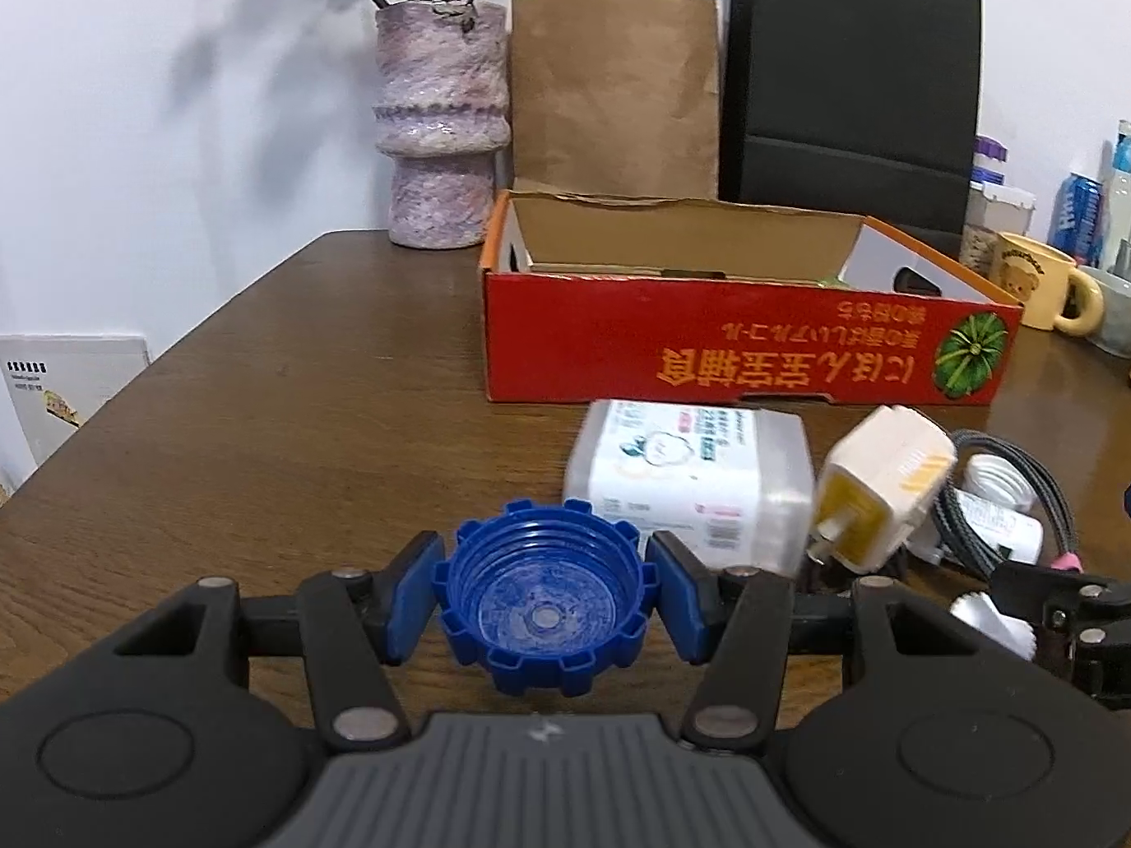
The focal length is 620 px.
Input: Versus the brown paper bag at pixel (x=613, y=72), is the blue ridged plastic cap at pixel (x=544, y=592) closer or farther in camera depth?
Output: closer
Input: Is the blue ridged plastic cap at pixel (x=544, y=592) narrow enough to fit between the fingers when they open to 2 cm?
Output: no
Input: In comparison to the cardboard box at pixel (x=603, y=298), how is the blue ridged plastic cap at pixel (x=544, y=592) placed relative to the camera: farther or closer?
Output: closer
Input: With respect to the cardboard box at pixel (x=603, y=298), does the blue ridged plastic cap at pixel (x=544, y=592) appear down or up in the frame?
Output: down
